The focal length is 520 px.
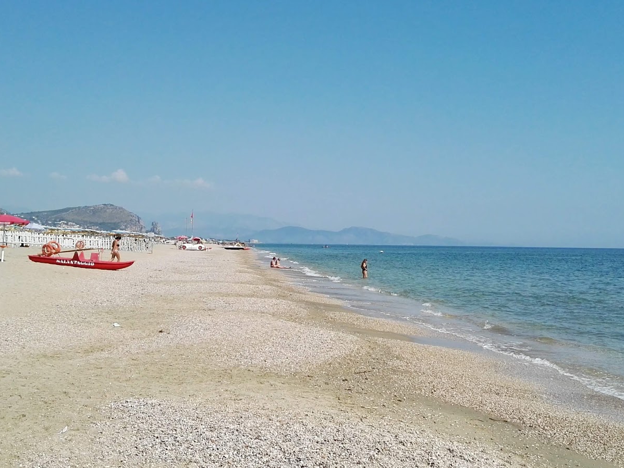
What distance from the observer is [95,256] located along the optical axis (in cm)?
2716

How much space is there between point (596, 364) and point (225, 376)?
8.15 metres

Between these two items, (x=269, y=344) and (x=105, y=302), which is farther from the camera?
(x=105, y=302)

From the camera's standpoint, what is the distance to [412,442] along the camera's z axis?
5464 millimetres

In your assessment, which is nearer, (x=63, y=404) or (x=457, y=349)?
(x=63, y=404)

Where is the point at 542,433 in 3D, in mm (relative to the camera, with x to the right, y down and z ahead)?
(2829, 2451, 6424)

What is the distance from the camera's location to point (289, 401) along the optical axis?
6.63 meters

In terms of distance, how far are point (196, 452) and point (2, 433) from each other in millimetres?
1991

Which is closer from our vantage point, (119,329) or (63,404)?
(63,404)

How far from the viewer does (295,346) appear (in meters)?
10.2

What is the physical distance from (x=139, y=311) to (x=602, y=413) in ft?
34.4

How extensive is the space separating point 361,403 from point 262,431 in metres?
1.90

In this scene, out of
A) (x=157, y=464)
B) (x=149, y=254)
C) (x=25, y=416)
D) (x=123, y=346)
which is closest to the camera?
(x=157, y=464)

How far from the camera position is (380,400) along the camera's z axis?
281 inches

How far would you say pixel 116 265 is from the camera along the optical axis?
86.8 ft

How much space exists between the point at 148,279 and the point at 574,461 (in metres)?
20.2

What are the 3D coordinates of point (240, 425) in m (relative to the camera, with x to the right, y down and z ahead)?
(-0.77, 2.05, 5.57)

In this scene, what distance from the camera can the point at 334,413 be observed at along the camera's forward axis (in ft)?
20.7

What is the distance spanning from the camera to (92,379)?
23.3 ft

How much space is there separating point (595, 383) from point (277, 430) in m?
6.84

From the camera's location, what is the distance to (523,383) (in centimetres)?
909

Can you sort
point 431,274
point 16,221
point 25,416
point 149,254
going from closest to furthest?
1. point 25,416
2. point 16,221
3. point 431,274
4. point 149,254

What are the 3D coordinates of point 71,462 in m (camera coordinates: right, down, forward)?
(-2.11, 2.00, 4.53)
